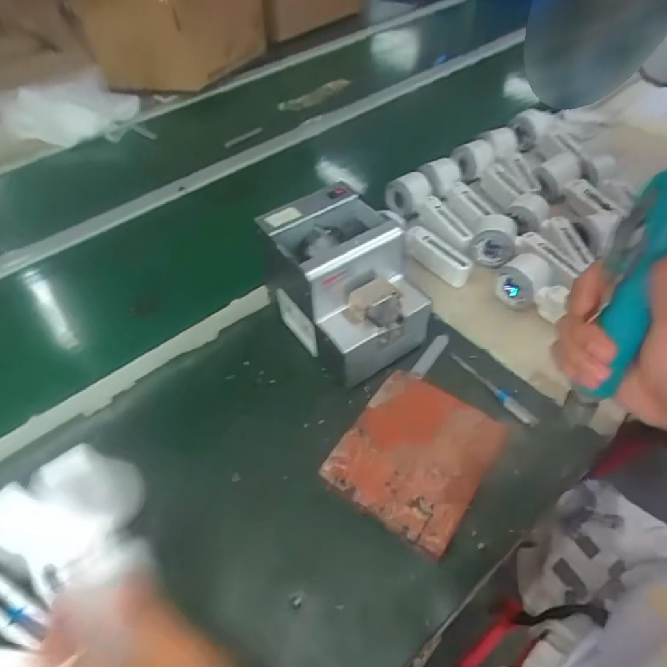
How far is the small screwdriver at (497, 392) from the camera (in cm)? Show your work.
Opposite edges: (450, 355), (535, 425)
Physical size across the view ≈ 12.8 cm
Apparent size = √((535 - 450)² + (425 - 355)²) = 110 px
Focal length ≈ 440 px
Distance = focal length × physical size / apparent size = 440 × 12.8 / 110 = 51.2 cm
